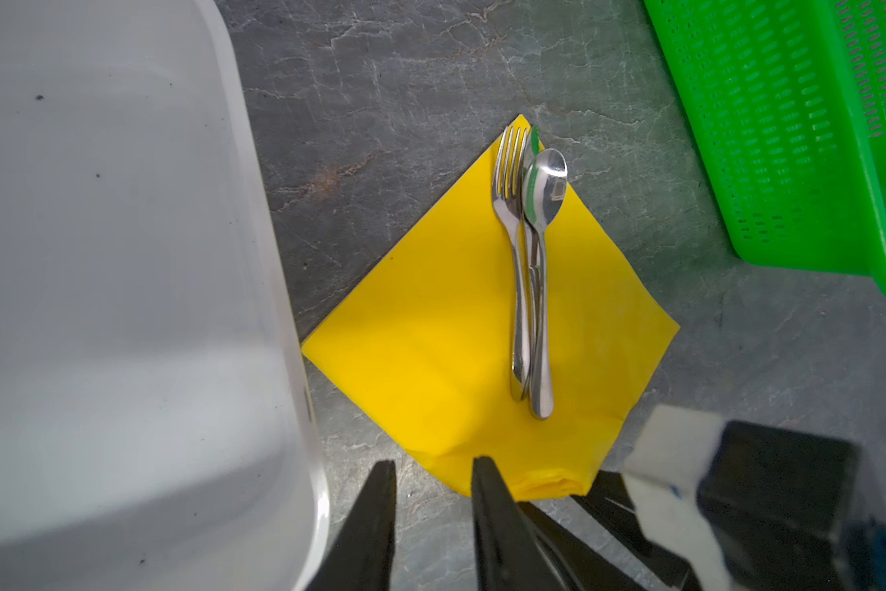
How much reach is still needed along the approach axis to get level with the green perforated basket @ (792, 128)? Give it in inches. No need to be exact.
7 in.
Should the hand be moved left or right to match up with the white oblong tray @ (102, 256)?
Left.
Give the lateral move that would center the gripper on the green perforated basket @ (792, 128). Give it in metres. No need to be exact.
Right 0.24 m.
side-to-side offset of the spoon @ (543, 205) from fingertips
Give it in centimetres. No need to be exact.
Right 8 cm.
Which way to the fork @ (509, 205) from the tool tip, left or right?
Right.
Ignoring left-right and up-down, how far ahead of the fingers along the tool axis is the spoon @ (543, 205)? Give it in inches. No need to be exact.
6 in.
